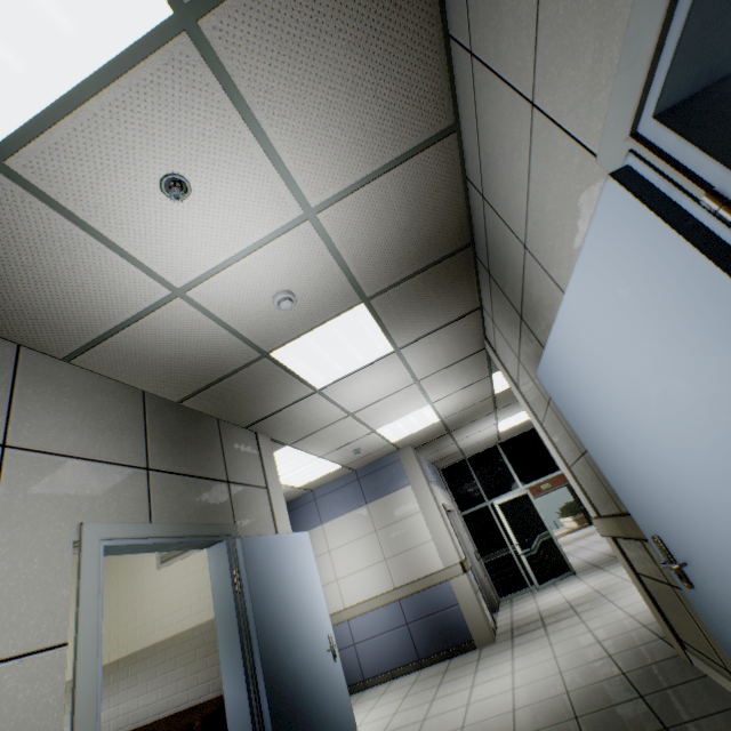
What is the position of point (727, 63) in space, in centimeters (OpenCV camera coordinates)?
(87, -73, 88)

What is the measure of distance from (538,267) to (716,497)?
4.28ft

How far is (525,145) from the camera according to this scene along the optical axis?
61.3 inches

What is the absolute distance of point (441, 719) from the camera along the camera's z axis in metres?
3.70

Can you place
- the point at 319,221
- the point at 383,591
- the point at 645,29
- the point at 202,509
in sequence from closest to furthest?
the point at 645,29 → the point at 319,221 → the point at 202,509 → the point at 383,591

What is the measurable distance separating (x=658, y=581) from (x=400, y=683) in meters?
4.44

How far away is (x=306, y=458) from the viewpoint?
581 cm

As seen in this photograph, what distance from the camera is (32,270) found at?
1948mm

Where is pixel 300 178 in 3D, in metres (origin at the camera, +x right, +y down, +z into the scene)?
(-0.36, -1.04, 2.04)

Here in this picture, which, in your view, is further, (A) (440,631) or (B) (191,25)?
(A) (440,631)

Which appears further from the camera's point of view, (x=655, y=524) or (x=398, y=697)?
(x=398, y=697)

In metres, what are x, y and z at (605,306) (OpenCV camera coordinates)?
(0.86, -0.21, 1.31)

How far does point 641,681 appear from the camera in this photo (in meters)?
2.90

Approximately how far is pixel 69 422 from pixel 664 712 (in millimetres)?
4370

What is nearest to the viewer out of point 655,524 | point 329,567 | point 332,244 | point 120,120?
point 120,120

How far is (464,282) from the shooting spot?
3.36m

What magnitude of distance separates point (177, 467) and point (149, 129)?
2.45 metres

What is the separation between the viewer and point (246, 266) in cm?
239

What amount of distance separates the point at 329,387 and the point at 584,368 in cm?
286

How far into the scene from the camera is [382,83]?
1783 millimetres

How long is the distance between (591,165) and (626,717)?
354 centimetres

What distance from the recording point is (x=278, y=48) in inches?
60.6
